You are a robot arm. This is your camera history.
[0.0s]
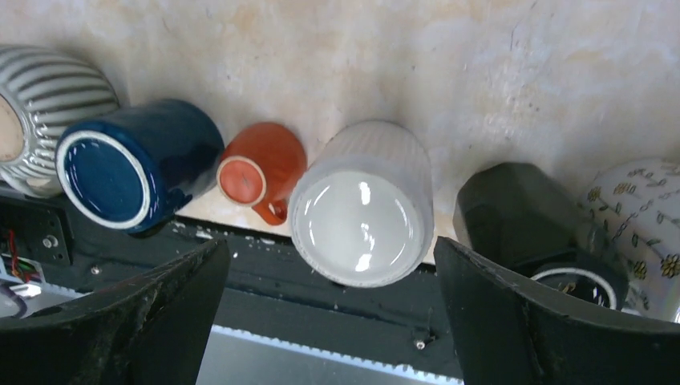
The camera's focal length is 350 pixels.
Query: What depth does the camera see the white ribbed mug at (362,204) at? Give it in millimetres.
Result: 187
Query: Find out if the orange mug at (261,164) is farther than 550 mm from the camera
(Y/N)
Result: N
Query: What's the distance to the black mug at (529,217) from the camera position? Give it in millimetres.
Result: 187
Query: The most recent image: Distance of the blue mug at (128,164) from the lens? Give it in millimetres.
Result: 222
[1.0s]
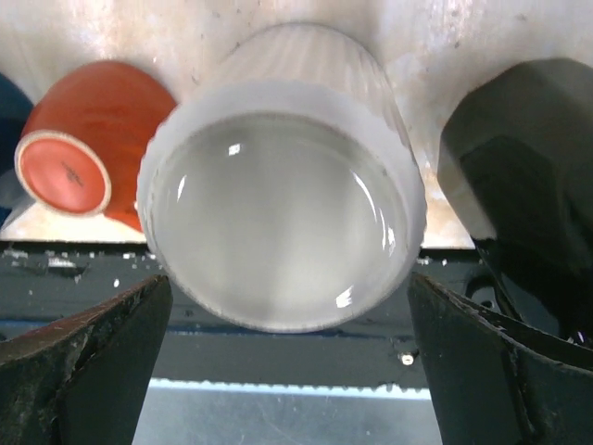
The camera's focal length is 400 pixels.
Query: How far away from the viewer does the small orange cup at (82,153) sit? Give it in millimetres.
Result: 150
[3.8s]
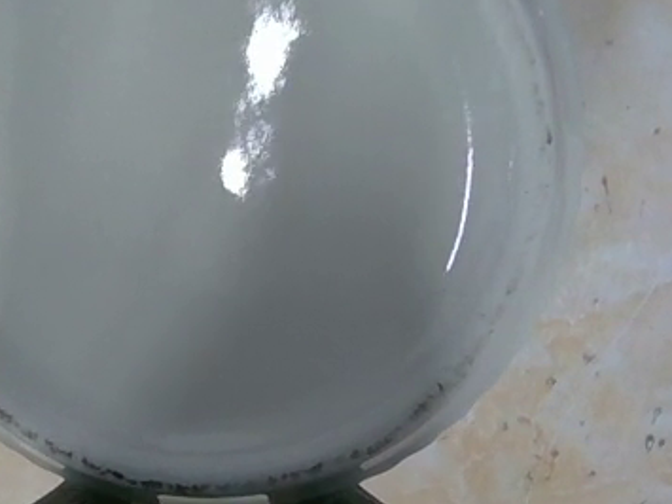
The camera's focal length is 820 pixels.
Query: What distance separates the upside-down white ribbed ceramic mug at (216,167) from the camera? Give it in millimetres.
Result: 88
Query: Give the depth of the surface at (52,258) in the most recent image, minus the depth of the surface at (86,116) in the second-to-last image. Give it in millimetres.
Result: -67
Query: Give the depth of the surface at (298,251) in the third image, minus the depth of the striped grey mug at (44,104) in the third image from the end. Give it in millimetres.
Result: -150
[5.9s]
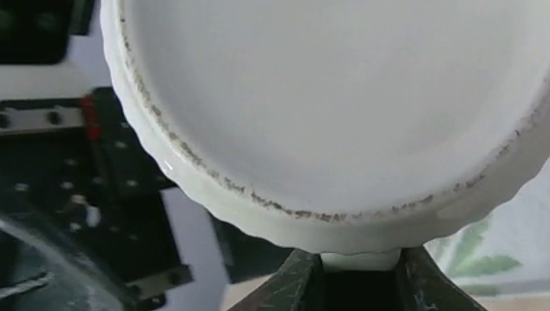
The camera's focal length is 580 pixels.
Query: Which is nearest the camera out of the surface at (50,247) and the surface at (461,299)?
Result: surface at (461,299)
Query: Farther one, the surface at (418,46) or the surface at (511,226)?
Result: surface at (511,226)
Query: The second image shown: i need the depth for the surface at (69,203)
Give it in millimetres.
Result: 161
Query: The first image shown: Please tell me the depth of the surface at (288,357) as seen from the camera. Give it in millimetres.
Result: 371
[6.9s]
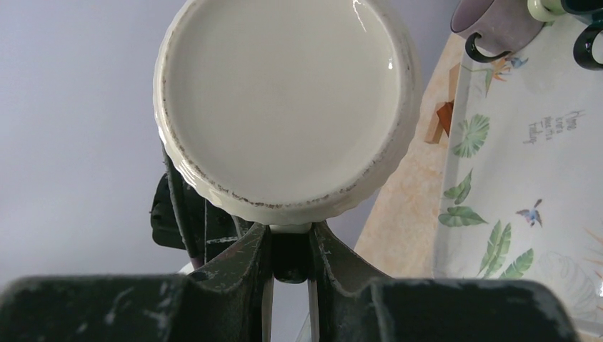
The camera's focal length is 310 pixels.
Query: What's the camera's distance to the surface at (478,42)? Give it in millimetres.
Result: 428
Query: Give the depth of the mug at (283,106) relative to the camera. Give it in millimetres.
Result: 95
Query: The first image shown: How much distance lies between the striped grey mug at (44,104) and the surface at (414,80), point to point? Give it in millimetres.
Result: 261
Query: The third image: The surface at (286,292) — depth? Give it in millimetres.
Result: 91
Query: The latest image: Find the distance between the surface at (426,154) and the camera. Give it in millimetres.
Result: 568
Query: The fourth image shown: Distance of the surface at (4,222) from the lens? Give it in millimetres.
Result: 185
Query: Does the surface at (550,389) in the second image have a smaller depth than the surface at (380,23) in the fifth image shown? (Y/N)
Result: Y
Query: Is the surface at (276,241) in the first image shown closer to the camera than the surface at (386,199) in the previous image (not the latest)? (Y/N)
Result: N
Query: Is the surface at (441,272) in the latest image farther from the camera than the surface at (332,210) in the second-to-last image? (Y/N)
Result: Y
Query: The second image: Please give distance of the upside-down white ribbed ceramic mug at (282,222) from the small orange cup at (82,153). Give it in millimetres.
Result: 90
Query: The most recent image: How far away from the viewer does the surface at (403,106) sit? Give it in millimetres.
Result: 90
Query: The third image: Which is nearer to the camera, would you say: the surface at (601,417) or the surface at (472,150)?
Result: surface at (472,150)
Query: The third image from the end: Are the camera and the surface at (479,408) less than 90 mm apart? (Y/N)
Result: N
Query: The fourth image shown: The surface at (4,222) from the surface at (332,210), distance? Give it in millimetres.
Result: 127
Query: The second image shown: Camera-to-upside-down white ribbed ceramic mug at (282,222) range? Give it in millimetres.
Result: 109
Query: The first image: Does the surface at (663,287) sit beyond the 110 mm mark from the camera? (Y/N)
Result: Y
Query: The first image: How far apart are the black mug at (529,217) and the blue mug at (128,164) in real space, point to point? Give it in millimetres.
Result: 244
